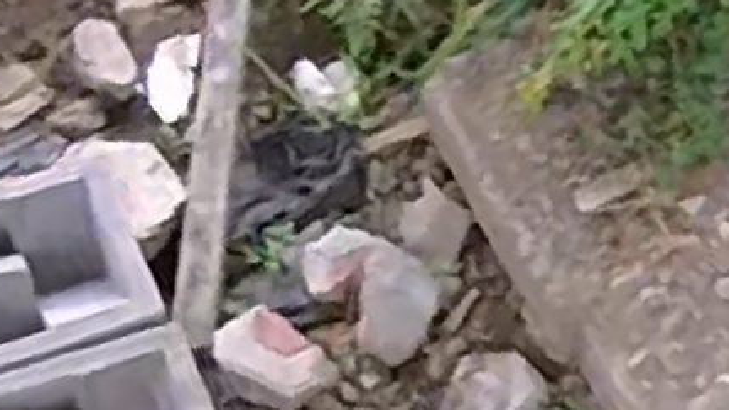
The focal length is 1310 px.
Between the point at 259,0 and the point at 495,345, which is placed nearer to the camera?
the point at 495,345

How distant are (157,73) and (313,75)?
0.260 meters

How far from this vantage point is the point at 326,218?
1940 millimetres

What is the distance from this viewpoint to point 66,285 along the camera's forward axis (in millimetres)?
1266

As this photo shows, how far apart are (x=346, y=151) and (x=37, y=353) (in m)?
0.923

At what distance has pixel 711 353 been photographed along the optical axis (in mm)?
1557

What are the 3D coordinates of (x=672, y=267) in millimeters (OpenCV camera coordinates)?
(369, 74, 1582)

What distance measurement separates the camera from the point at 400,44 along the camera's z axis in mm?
2003

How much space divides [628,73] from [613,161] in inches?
4.84

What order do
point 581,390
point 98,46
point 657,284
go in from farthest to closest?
point 98,46, point 581,390, point 657,284

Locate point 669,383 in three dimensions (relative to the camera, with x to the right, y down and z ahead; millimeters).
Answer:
(361, 212, 1572)

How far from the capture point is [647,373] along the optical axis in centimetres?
158.9

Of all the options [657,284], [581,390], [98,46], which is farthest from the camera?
[98,46]

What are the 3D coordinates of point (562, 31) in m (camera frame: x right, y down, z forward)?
(0.252, -0.221, 1.659)

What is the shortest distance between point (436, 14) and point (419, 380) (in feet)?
1.809

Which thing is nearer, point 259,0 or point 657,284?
point 657,284

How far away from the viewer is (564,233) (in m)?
1.661

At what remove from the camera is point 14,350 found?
3.750 feet

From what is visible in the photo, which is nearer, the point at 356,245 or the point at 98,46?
the point at 356,245

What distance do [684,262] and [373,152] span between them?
1.889 ft

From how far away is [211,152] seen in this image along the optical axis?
1.908 metres

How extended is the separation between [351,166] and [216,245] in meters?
0.259

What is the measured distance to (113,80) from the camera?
2.123 m
